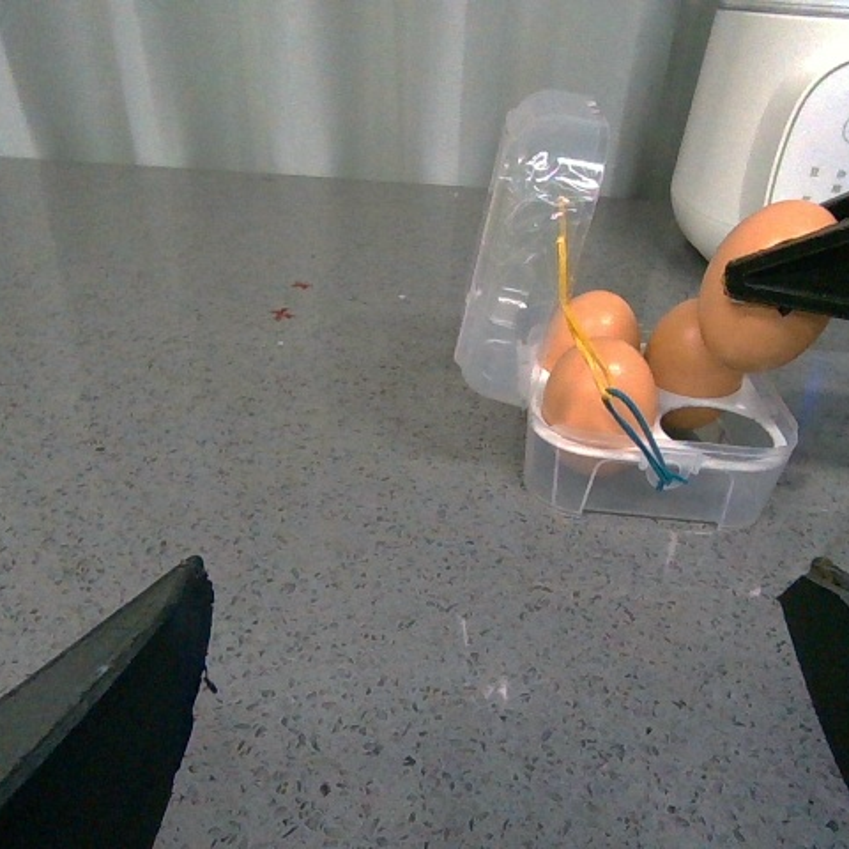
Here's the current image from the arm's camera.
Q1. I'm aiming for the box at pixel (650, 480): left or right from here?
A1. right

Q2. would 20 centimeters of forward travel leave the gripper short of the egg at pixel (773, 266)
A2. no

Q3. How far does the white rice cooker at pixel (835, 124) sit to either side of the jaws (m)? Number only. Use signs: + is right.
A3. +0.221

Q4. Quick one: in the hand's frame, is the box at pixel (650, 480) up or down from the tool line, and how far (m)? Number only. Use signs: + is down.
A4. +0.068

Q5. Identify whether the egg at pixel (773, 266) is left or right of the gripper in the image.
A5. right

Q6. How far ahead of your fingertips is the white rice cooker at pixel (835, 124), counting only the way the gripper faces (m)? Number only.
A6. 0.359

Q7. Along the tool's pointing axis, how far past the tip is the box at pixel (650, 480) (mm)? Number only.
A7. 129

